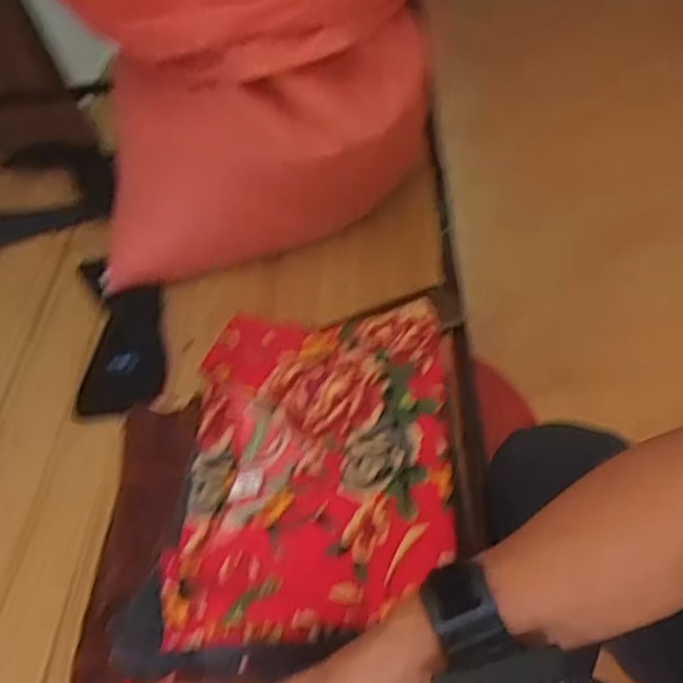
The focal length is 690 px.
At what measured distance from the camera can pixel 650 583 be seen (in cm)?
32.6

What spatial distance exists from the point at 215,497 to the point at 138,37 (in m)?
0.47

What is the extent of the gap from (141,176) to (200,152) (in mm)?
70

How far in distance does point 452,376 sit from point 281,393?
7.01 inches

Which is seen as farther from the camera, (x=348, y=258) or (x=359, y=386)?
(x=348, y=258)

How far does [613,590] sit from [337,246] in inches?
25.55

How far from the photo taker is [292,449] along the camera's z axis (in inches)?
23.24

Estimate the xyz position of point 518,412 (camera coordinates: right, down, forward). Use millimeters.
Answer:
(303, 122, 1133)

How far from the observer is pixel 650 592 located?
32.7 centimetres

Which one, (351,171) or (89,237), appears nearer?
(351,171)

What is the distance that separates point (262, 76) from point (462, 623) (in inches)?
24.67

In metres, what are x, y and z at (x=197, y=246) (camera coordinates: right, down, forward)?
(-0.153, -0.096, 0.880)

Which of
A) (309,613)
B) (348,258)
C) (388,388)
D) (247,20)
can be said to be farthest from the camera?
(348,258)

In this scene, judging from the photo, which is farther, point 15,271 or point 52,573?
point 15,271

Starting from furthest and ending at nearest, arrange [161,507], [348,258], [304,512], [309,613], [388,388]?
1. [348,258]
2. [161,507]
3. [388,388]
4. [304,512]
5. [309,613]

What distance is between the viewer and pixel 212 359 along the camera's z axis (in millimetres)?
643

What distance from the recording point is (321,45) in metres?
0.78

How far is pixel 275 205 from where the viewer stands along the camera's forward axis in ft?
2.80

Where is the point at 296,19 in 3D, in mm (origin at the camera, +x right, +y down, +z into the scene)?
(-29, -297, 762)

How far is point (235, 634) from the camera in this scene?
1.558ft

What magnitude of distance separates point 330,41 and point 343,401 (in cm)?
38.4

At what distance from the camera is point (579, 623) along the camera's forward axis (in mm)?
333

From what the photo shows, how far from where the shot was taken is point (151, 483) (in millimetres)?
672
